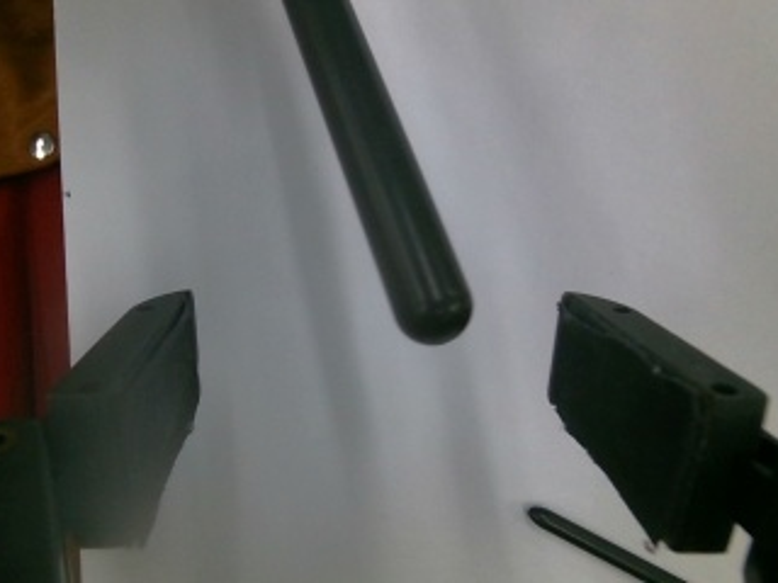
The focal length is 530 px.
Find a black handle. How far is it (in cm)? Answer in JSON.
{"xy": [426, 287], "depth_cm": 7.5}
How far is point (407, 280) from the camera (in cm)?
7.6
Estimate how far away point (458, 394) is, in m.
0.165
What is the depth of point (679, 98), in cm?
16.1
